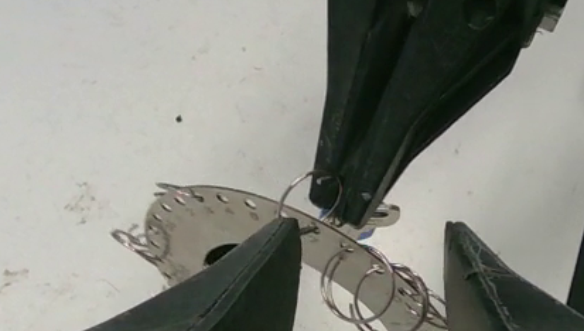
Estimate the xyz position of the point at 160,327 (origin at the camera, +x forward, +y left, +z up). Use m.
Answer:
(0.085, 0.017, -0.022)

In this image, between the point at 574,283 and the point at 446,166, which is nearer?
the point at 574,283

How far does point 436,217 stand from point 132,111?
26.6cm

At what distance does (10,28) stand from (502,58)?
20.97 inches

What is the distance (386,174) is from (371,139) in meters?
0.01

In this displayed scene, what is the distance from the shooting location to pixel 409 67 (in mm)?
153

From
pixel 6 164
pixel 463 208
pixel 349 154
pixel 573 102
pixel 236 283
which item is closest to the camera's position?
pixel 236 283

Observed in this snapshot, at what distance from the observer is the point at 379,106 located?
0.16m

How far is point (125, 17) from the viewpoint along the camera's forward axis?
613 millimetres

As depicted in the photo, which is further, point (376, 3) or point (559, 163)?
point (559, 163)

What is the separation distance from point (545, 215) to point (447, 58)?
0.36 metres

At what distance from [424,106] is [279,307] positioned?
6.6cm

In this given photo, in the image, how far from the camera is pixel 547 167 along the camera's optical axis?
0.49 m

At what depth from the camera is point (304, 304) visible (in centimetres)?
41.9

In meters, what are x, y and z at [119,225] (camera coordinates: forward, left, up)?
(0.463, 0.121, -0.043)

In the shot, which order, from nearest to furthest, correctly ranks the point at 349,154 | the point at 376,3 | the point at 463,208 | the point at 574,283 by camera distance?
the point at 376,3
the point at 349,154
the point at 574,283
the point at 463,208

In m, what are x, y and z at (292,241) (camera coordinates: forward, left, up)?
(0.136, -0.001, -0.016)

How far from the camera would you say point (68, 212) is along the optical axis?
471 mm

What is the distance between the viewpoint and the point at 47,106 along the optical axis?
21.19 inches

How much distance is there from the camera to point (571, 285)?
0.42 m

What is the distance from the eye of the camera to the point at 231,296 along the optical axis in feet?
0.32

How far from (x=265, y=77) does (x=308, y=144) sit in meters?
0.09

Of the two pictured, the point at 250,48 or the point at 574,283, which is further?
the point at 250,48
